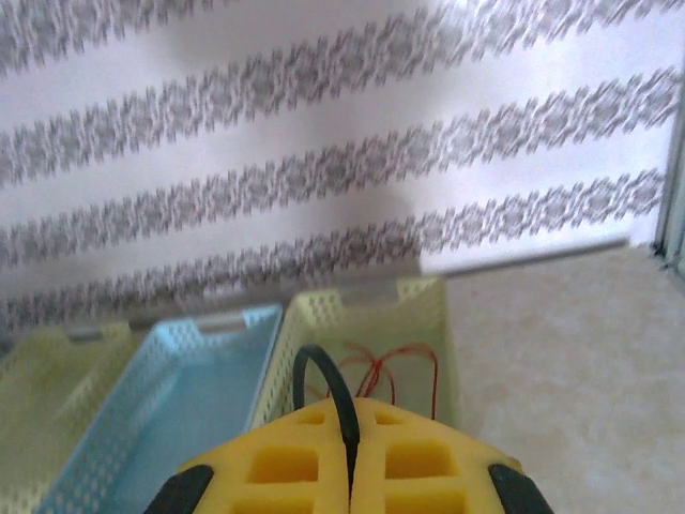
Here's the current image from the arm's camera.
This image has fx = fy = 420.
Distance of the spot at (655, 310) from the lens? 0.513m
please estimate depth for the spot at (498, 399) 0.471m
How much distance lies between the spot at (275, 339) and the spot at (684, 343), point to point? 0.471m
